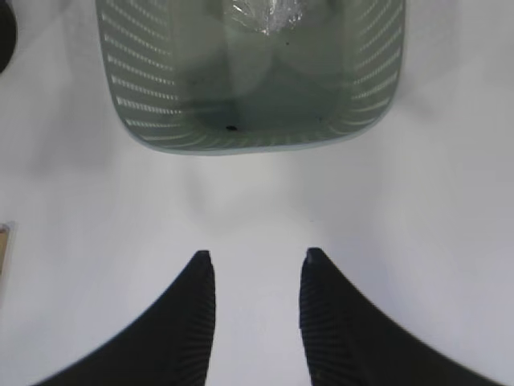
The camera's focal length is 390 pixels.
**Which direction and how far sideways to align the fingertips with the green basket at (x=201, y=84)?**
3.6 centimeters to the left.

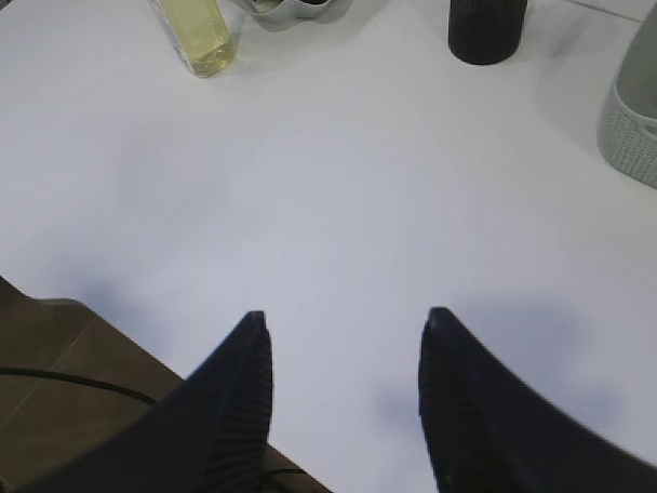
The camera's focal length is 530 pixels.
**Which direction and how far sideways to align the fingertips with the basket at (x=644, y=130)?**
24.7 centimeters to the right.

